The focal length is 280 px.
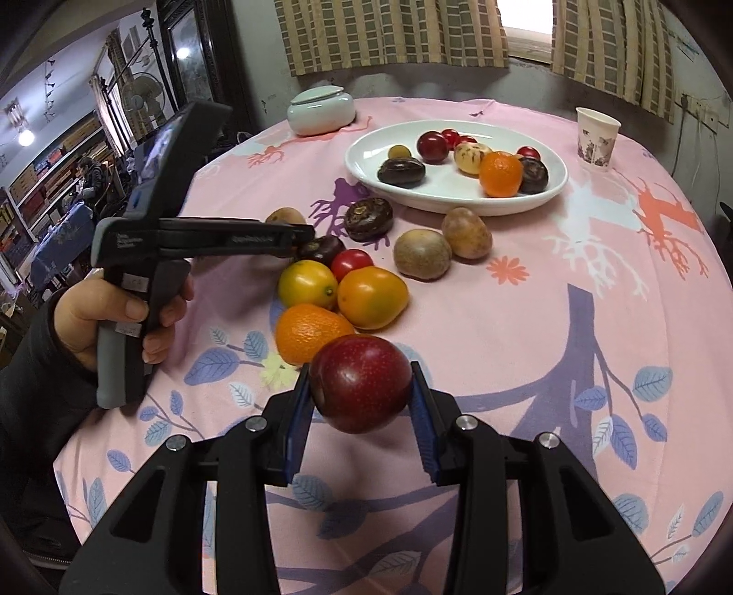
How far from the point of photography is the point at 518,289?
6.94 inches

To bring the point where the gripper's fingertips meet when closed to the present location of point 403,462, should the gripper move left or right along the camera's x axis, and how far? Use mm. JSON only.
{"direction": "right", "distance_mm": 19}

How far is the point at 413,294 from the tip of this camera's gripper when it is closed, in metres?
0.081

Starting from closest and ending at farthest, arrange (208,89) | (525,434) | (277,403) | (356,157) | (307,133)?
(277,403) < (525,434) < (356,157) < (307,133) < (208,89)

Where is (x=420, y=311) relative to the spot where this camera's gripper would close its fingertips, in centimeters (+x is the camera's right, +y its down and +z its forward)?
(3.7, -2.8, 5.2)

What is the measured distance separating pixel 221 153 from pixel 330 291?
5.316ft

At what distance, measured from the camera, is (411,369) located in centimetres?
10.8

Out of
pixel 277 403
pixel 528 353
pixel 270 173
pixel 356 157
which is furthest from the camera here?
pixel 270 173

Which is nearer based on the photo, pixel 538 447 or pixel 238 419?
pixel 538 447

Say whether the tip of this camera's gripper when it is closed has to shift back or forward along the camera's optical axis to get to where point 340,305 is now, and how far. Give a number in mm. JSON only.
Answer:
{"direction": "forward", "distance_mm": 40}

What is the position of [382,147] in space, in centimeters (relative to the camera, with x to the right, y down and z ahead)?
(2.6, -20.4, 33.8)

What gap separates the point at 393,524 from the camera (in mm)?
102

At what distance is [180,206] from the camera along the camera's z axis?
0.441ft

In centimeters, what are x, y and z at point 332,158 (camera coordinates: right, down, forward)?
(-4.3, -20.1, 36.5)

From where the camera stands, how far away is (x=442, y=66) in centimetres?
75.3

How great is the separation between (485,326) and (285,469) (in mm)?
143

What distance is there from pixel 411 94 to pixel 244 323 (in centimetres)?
113.7

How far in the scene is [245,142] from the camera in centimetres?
52.7

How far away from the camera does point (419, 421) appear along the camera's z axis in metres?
0.088

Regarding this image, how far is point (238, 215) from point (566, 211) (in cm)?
36.8

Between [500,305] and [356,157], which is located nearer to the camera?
[500,305]

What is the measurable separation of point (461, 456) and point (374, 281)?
0.369 ft

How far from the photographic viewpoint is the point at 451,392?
0.143 meters

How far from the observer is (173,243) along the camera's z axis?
0.413 feet

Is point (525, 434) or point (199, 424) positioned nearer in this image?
point (525, 434)

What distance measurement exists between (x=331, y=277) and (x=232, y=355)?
9.1 centimetres

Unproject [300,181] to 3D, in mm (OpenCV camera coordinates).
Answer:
(-79, -151, 334)
